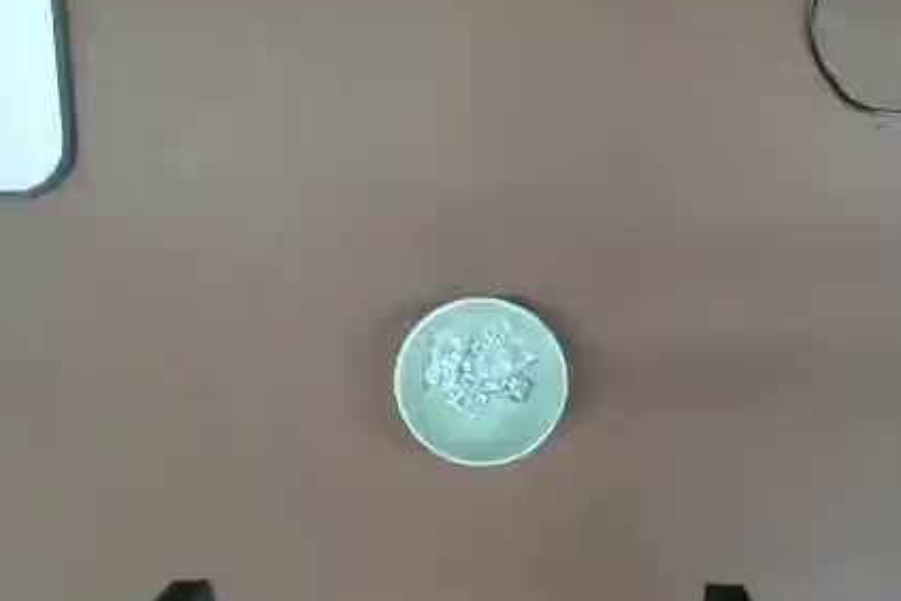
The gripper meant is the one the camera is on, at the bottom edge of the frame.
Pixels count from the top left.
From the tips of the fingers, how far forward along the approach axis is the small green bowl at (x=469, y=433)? 0.44 metres.
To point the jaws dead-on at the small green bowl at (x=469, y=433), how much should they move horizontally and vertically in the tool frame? Left: 0.03 metres; down: 0.08 metres.
